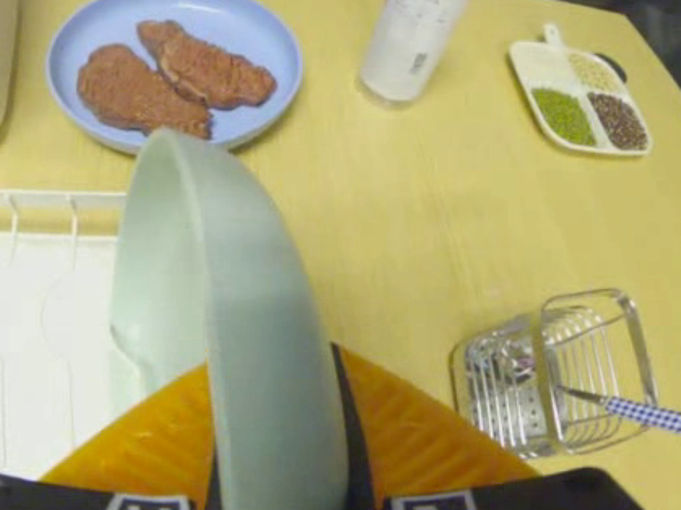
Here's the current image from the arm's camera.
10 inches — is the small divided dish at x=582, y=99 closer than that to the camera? No
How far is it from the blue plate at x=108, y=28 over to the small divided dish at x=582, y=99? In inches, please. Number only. 18.0
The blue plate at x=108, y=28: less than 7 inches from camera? No
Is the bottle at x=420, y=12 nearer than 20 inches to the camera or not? Yes
